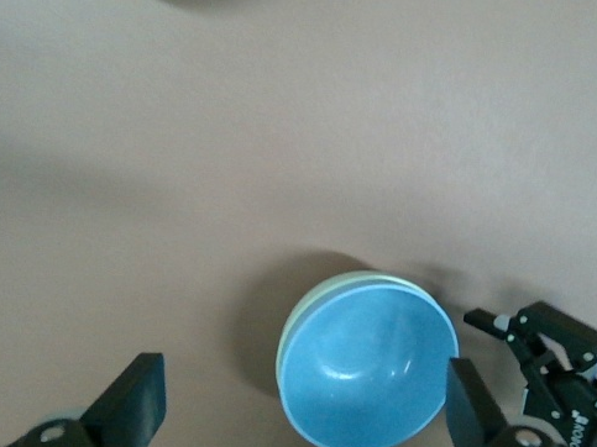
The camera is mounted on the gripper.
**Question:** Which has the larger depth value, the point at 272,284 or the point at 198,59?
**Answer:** I'd go with the point at 272,284.

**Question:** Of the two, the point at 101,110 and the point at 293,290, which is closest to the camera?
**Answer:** Should be the point at 101,110.

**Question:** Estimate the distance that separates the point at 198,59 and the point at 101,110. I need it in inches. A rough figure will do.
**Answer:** It's about 3 inches.

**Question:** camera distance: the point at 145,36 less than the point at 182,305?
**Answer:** Yes

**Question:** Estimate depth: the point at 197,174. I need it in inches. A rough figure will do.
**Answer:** It's 14 inches away.

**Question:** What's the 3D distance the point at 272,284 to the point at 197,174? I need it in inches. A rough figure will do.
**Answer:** Approximately 4 inches.

